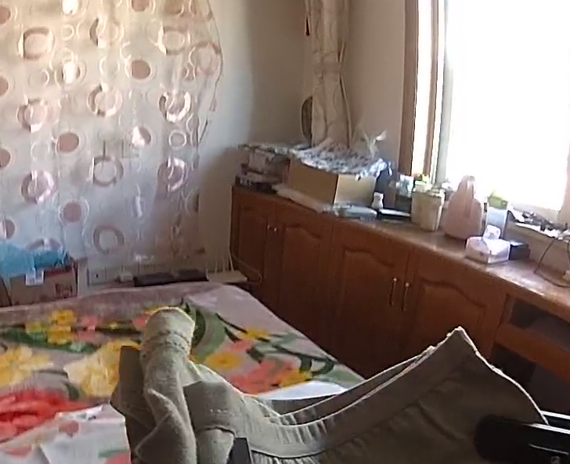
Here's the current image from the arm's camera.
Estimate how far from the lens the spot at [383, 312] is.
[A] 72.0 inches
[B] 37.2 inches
A
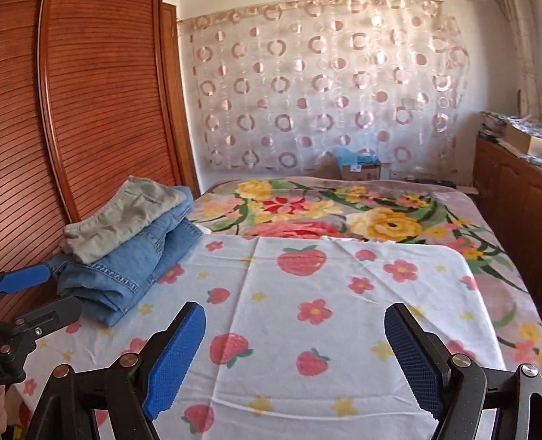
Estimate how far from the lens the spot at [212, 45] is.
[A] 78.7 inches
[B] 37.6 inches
A
